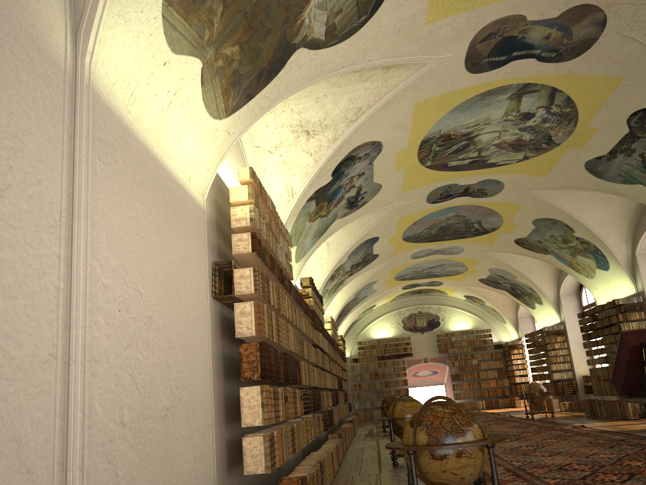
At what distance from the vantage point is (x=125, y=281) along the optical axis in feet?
15.1

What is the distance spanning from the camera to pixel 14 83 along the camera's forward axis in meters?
3.48

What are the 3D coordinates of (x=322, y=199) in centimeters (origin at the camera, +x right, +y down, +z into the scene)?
(-2, -128, 1311)

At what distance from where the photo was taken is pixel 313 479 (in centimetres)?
763

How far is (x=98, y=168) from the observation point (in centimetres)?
433

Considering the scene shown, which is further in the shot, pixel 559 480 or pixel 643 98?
pixel 643 98

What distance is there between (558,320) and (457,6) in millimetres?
21116

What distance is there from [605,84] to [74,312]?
1150 centimetres

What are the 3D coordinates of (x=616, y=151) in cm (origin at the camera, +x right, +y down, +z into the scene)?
(734, -254, 1399)

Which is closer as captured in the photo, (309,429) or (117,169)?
(117,169)

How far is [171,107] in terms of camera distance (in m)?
5.87

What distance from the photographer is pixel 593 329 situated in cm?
2088

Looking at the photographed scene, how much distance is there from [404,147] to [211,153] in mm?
7203

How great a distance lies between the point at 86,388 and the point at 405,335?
3356 cm

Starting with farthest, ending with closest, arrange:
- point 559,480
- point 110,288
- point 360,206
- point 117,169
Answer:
point 360,206, point 559,480, point 117,169, point 110,288

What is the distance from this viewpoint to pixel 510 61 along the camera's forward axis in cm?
1084

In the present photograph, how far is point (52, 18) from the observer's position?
4042mm

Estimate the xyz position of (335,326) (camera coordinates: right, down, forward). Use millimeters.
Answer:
(552, 3276, 25093)

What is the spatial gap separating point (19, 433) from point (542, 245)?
2148cm

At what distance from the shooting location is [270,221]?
9155 mm

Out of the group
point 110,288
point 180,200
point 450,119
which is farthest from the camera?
point 450,119

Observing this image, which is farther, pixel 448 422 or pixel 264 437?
pixel 264 437

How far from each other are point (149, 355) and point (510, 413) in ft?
85.7
